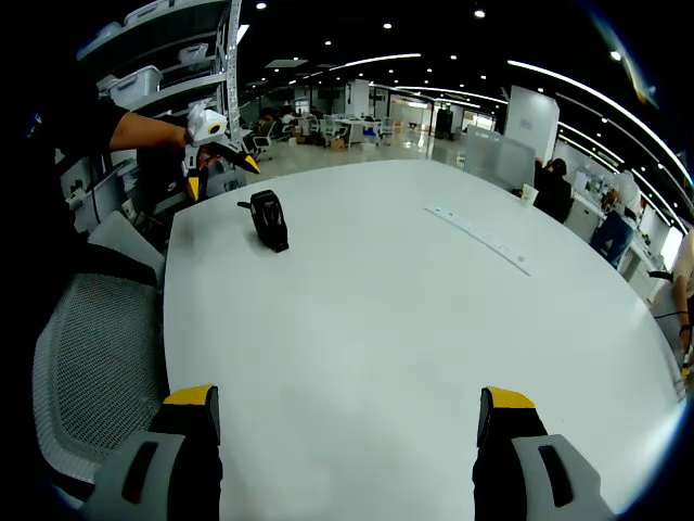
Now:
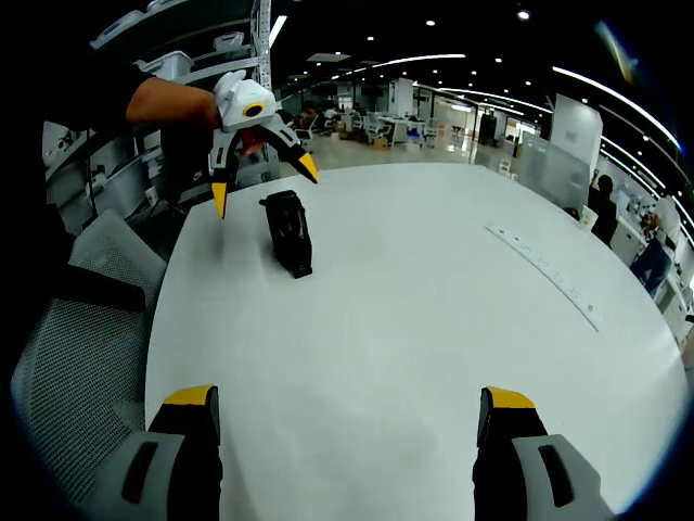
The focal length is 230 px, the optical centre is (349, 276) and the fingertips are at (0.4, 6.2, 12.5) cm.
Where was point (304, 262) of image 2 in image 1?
[283, 239]
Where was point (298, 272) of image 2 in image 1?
[279, 247]
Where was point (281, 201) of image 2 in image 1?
[262, 197]
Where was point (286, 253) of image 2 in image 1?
[269, 235]
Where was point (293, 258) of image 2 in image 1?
[274, 238]
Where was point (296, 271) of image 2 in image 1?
[277, 247]
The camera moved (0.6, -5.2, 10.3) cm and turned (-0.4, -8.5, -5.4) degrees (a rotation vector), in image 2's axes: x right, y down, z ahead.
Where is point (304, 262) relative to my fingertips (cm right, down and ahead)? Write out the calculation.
In image 1: (283, 239)
Lens distortion: too large to triangulate
Depth by eye ≈ 28.0 cm
Right of the camera = (x - centre x) · depth / focal length = (304 - 349) · 28.0 / 230 = -5.5 cm
Down from the camera = (y - centre y) · depth / focal length = (262 - 276) · 28.0 / 230 = -1.7 cm
From the fingertips = (right, down, depth) - fingertips = (-5.5, -1.7, 28.0) - (0.4, 6.2, 12.5) = (-5.9, -7.9, 15.5) cm
Would the fingertips close on that exact spot? no
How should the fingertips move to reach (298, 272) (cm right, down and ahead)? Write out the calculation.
In image 1: (279, 247)
Lens distortion: too large to triangulate
Depth by eye ≈ 27.2 cm
Right of the camera ≈ -6.2 cm
Down from the camera ≈ -0.4 cm
From the fingertips = (right, down, depth) - fingertips = (-6.2, -0.4, 27.2) - (0.4, 6.2, 12.5) = (-6.6, -6.6, 14.7) cm
Would the fingertips close on that exact spot? no
